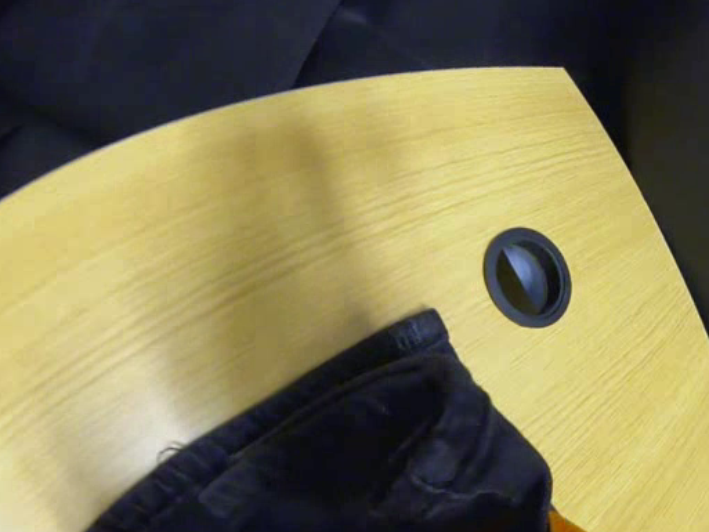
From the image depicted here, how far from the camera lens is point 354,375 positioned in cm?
16.6

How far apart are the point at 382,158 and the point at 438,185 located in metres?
0.034

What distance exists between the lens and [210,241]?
182 mm

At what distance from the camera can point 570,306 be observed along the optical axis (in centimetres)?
22.5

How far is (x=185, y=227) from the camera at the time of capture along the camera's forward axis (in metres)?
0.181

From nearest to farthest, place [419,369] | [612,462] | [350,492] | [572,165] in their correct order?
[350,492]
[419,369]
[612,462]
[572,165]

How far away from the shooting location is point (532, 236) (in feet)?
0.754

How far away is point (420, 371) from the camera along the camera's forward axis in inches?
6.44

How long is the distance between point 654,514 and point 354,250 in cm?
25.9

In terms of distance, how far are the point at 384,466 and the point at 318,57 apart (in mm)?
490

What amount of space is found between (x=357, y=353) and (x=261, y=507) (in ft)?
0.251

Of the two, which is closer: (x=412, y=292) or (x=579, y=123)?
(x=412, y=292)

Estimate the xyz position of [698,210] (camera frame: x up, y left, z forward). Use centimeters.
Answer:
(5.6, -22.9, 23.8)

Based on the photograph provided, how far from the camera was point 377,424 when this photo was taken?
153 mm

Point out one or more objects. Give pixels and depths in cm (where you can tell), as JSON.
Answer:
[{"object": "wooden table", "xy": [212, 241], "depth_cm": 18.2}, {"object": "round black cable grommet", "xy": [525, 275]}, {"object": "jeans", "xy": [321, 489], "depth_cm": 14.1}]

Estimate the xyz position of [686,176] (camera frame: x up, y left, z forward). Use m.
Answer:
(0.084, -0.216, 0.238)

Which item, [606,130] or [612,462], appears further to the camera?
[606,130]

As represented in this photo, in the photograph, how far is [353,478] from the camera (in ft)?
0.469
